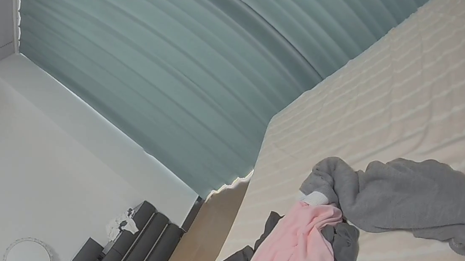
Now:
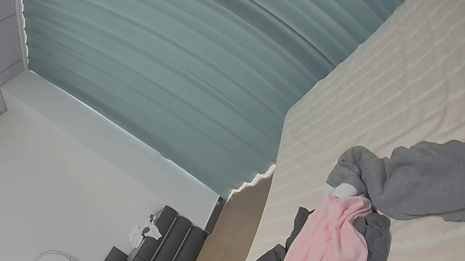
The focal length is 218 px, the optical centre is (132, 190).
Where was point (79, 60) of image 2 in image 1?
[70, 48]
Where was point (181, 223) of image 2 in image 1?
[158, 219]
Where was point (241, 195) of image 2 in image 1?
[220, 196]
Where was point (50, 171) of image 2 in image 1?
[31, 157]
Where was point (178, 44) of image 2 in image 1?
[171, 41]
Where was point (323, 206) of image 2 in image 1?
[293, 212]
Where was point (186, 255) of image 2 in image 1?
[161, 251]
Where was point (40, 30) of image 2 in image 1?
[34, 14]
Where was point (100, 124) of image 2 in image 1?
[86, 114]
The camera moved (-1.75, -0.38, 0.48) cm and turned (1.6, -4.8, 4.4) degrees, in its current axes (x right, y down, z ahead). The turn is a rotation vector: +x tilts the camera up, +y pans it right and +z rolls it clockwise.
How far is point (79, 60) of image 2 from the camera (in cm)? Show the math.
Same point in image 1: (70, 48)
Lens distortion: too large to triangulate
Depth ~ 192.1 cm
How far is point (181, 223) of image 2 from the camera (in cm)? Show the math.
Same point in image 1: (158, 219)
Lens distortion: small
Corrected for the turn = (158, 219) rotated by (-1.6, 4.8, -4.4) degrees = (179, 223)
Parallax in x = 179 - 181 = -2 px, too small to triangulate
Depth ~ 213.9 cm
